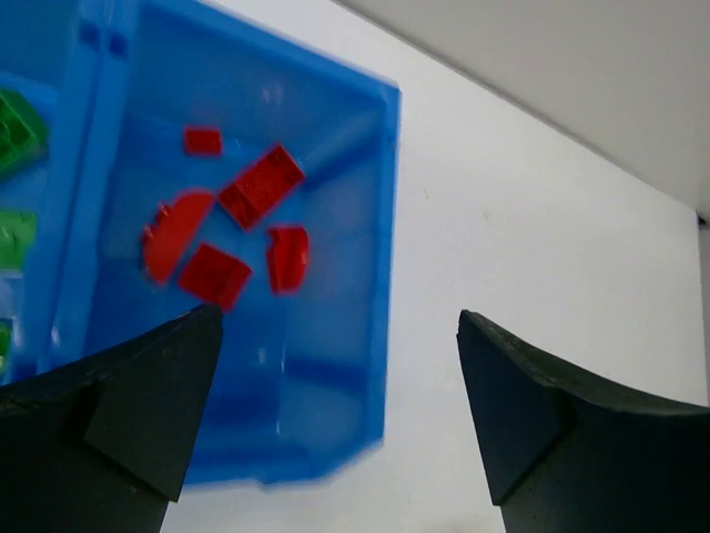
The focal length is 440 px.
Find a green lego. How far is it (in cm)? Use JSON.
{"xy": [18, 227], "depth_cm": 23.0}
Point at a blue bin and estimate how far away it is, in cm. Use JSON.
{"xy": [296, 402], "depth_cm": 29.3}
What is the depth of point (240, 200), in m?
0.298
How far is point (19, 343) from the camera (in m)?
0.150
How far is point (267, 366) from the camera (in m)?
0.308
